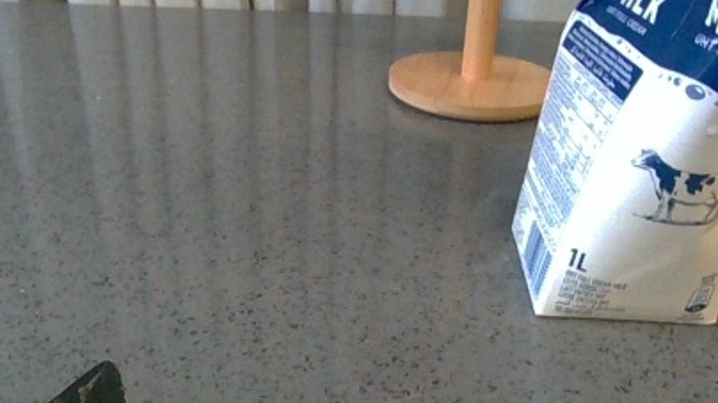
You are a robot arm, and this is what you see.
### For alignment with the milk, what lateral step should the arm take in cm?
Right by 9.1 centimeters

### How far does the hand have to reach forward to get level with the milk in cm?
14.7 centimeters

